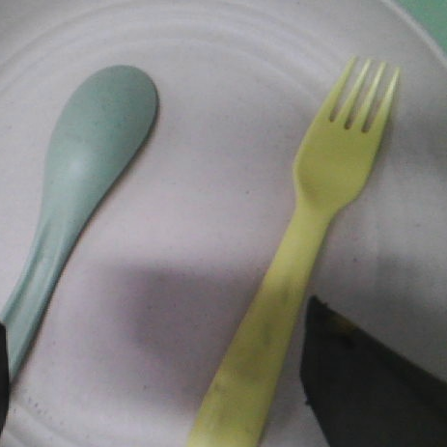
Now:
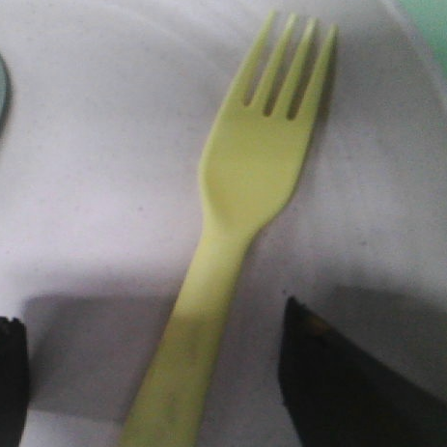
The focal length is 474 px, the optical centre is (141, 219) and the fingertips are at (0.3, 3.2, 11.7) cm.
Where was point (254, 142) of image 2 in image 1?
[337, 146]
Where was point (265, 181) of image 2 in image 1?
[343, 175]
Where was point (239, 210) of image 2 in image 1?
[324, 195]
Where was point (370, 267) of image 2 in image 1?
[422, 251]
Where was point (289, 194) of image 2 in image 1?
[361, 186]
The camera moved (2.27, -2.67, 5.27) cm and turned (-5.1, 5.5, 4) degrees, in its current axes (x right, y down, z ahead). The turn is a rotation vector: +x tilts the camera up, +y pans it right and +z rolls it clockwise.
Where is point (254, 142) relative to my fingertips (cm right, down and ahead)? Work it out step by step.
In image 1: (337, 146)
Lens distortion: small
With the camera's turn undone = (337, 146) rotated by (5.1, -5.5, -4) degrees = (282, 93)
Shift in y = 93 - 142 = -49 px
Pixels from centre = 93 - 219 = -126 px
Depth = (focal length * move down - pixels from centre * move ahead) / shift = (474 * (-2.67) - (-126) * 5.27) / (-49) = (-1265.58 - (-664.02)) / (-49) = -601.56 / (-49) = 12.3 cm
Right of the camera = (x - centre x) * depth / focal length = (254 - 141) * 12.3 / 474 = 2.9 cm
Down from the camera = (y - centre y) * depth / focal length = (142 - 219) * 12.3 / 474 = -2.0 cm
From the fingertips = (right, down, depth) - fingertips = (2.9, -2.0, 12.3) - (0.3, 3.2, 11.7) = (2.6, -5.2, 0.6) cm
Between the fingers? no
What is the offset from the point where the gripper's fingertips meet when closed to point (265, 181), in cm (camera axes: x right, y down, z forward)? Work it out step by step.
In image 1: (343, 175)
Lens distortion: small
With the camera's turn undone = (343, 175) rotated by (5.1, -5.5, -4) degrees = (289, 122)
Shift in y = 122 - 181 = -59 px
Pixels from centre = 122 - 219 = -97 px
Depth = (focal length * move down - pixels from centre * move ahead) / shift = (474 * (-2.67) - (-97) * 5.27) / (-59) = (-1265.58 - (-511.19)) / (-59) = -754.39 / (-59) = 12.8 cm
Right of the camera = (x - centre x) * depth / focal length = (265 - 141) * 12.8 / 474 = 3.3 cm
Down from the camera = (y - centre y) * depth / focal length = (181 - 219) * 12.8 / 474 = -1.0 cm
From the fingertips = (right, down, depth) - fingertips = (3.3, -1.0, 12.8) - (0.3, 3.2, 11.7) = (3.0, -4.2, 1.1) cm
Between the fingers? no
